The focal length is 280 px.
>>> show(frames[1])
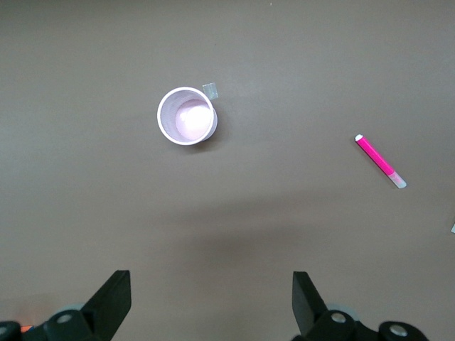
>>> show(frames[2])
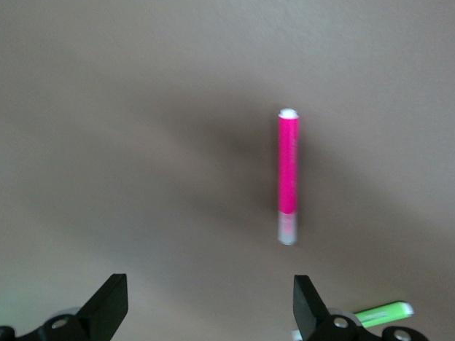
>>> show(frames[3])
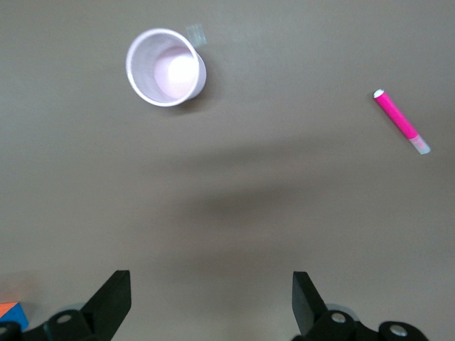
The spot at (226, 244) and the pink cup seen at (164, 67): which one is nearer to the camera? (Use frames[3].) pink cup seen at (164, 67)
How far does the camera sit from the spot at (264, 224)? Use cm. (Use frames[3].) 49.4
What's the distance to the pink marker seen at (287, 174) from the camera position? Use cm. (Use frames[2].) 25.5
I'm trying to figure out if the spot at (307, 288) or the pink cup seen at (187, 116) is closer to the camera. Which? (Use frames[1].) spot at (307, 288)
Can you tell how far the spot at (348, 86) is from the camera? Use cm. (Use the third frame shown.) 42.6
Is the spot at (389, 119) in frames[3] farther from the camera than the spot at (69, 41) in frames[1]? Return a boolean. False
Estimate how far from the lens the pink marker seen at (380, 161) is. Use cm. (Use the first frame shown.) 51.1
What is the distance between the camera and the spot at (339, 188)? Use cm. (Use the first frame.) 52.9
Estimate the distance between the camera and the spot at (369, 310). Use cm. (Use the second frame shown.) 30.9
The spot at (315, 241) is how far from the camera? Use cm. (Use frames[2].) 28.8
